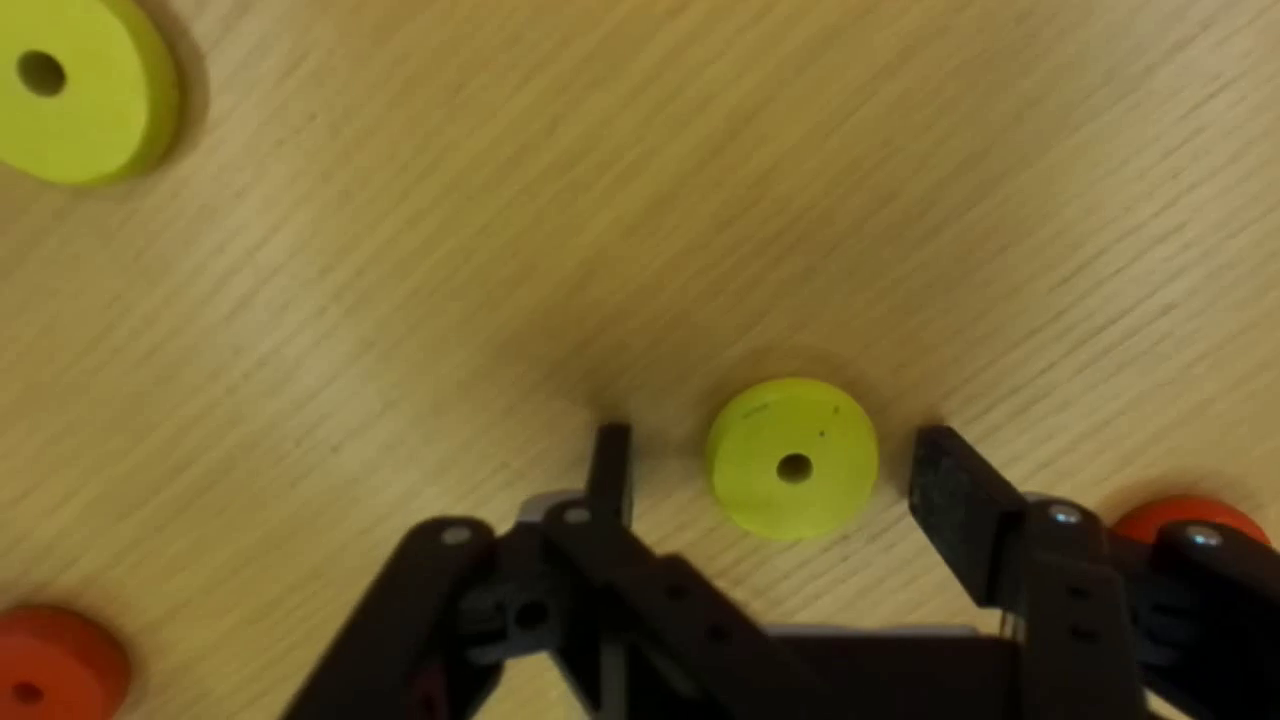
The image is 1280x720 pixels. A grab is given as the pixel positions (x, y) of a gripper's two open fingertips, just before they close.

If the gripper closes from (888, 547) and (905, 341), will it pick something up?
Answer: No

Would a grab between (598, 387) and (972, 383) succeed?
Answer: No

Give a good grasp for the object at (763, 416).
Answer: [[666, 496], [917, 400]]

